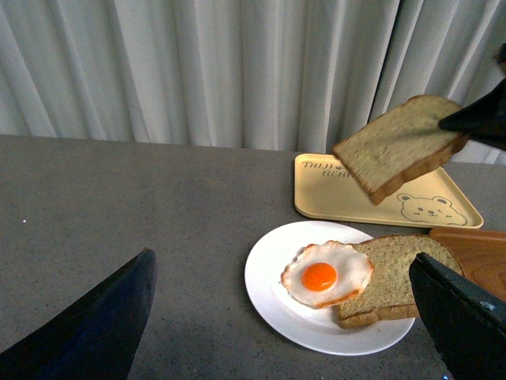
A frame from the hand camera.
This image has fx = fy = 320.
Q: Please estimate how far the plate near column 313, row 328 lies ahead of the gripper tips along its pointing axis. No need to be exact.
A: Roughly 0.14 m.
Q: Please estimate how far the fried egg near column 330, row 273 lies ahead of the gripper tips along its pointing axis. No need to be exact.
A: Roughly 0.20 m.
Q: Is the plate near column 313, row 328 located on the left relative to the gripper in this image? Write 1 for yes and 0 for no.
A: 0
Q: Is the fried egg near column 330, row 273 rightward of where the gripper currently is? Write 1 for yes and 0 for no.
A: 1
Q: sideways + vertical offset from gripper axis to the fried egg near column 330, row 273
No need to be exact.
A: Right 0.08 m and down 0.20 m.
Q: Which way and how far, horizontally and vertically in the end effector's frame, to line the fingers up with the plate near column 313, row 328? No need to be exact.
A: Right 0.06 m and down 0.22 m.
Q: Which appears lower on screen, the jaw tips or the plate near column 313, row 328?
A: The plate near column 313, row 328.
